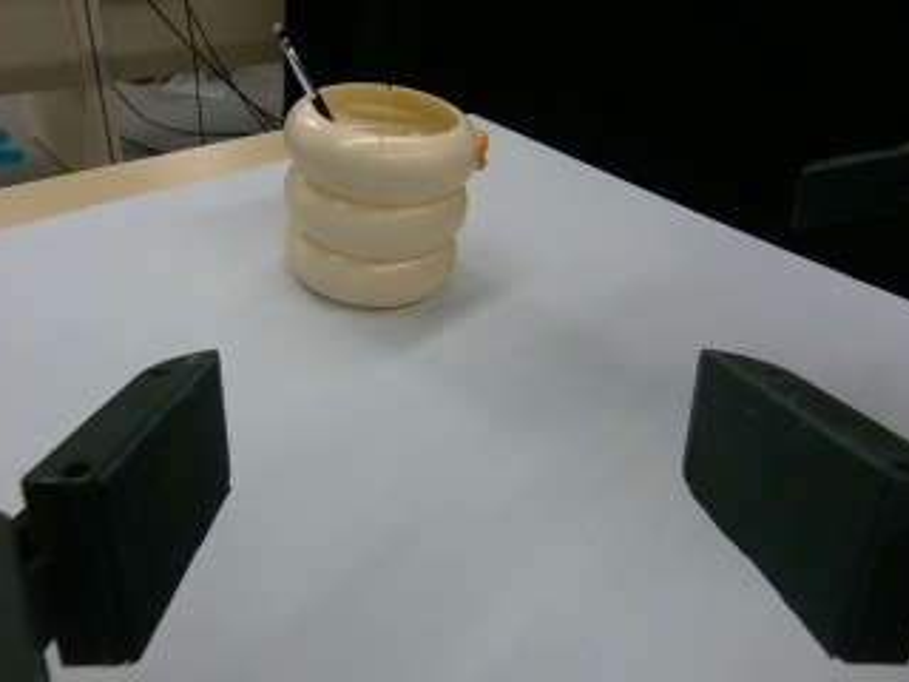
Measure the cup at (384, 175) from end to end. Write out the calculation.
True span ≈ 13.1 cm
Endpoints: (384, 86), (384, 308)
Apparent span = 308 - 86 = 222 px
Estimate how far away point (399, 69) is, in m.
1.396
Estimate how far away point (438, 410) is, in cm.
29.9
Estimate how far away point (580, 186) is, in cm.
53.3
